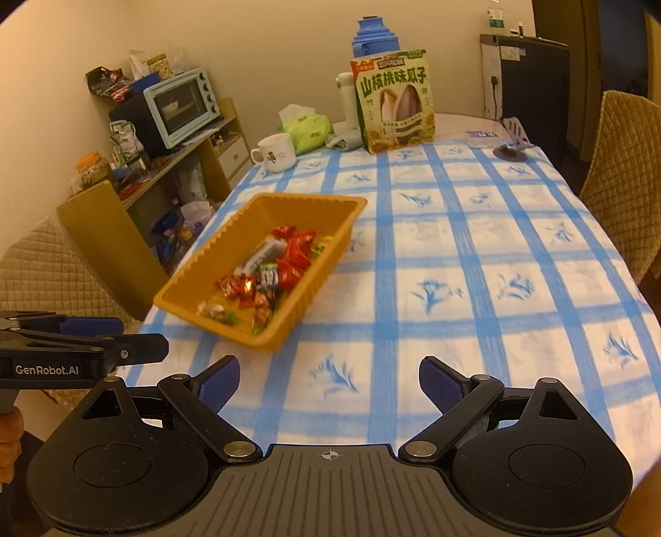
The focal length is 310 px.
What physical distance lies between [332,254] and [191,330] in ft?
0.756

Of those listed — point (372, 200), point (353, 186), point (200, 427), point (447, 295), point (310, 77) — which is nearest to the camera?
point (200, 427)

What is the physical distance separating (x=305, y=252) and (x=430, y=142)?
49.8cm

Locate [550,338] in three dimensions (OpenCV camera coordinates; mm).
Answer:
(251, 61, 284)

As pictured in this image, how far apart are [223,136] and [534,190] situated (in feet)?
4.553

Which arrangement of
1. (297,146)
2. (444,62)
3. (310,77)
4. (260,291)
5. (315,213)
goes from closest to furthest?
(260,291) → (315,213) → (297,146) → (444,62) → (310,77)

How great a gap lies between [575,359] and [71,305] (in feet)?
3.957

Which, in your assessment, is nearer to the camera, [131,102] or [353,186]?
[353,186]

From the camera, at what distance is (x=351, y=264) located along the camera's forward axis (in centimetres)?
43.8

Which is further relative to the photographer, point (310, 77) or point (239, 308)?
point (310, 77)

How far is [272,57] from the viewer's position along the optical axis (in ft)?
3.691

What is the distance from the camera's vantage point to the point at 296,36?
3.405 feet

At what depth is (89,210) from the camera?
2.553 feet

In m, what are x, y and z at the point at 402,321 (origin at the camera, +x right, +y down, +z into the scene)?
(0.083, 0.042, 0.352)

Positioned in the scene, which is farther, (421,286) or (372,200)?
(372,200)

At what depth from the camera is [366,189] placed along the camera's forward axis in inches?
22.95

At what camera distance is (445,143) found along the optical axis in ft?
2.241

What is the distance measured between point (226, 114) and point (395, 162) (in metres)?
1.141

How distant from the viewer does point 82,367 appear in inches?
4.69

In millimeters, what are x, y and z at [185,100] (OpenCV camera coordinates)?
(-665, -849, 1113)

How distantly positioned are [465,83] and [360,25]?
732 mm

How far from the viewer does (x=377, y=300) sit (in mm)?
382

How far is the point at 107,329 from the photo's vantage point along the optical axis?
0.187 meters
